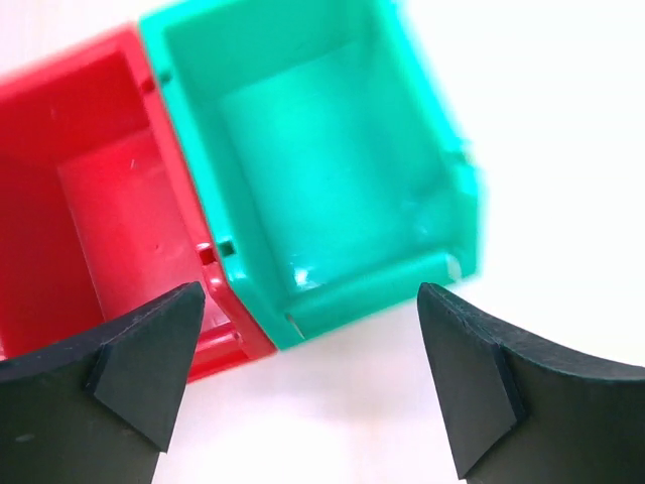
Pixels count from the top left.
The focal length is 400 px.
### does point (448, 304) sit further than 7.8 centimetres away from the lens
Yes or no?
yes

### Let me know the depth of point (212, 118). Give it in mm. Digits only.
237

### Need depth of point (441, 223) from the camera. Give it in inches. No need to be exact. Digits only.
9

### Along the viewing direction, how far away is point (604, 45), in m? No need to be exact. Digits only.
0.26

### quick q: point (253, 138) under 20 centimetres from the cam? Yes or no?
no

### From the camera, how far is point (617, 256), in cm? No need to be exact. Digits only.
24

